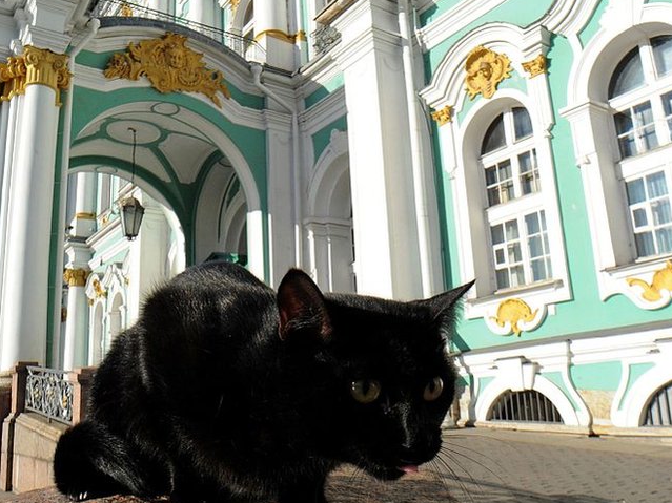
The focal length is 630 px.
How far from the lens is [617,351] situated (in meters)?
7.47

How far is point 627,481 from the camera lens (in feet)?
14.1

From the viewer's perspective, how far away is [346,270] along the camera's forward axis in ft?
39.4

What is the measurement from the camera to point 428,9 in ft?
34.4

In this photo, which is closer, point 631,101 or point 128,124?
point 631,101

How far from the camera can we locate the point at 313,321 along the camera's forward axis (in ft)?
4.09

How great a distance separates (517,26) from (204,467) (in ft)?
29.2

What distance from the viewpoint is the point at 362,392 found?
1201 millimetres

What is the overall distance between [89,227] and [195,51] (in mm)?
11339

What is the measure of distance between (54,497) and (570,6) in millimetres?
8533

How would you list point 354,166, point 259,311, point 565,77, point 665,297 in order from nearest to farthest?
1. point 259,311
2. point 665,297
3. point 565,77
4. point 354,166

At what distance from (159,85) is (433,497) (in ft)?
33.3

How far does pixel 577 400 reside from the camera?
7692 mm

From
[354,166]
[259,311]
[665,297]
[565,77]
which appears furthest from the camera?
[354,166]

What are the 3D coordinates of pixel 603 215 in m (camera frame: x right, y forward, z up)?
(3.16, 7.90, 0.43)

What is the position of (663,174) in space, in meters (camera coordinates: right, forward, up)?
(3.76, 7.74, 0.89)

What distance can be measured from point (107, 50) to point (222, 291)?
10.2 meters

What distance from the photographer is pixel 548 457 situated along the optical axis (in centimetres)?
552

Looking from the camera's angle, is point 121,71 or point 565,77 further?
point 121,71

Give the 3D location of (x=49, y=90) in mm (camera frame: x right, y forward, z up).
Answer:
(-4292, 9113, 2419)

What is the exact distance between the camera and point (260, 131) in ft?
40.5

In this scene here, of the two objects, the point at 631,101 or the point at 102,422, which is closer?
the point at 102,422

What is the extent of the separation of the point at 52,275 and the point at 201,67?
4765 millimetres
